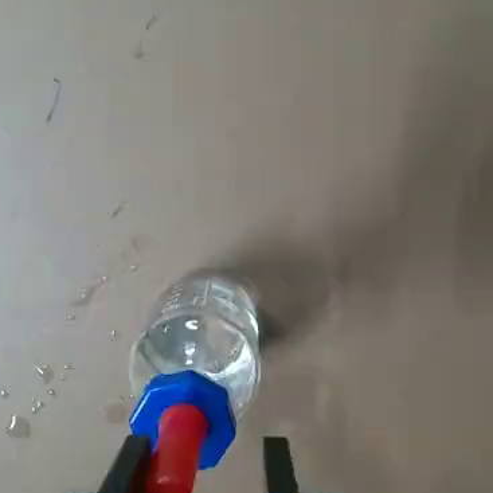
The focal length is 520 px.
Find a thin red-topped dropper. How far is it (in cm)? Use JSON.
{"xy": [184, 425], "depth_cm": 15.8}
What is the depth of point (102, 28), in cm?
23.7
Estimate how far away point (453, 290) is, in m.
0.272
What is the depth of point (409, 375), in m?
0.285
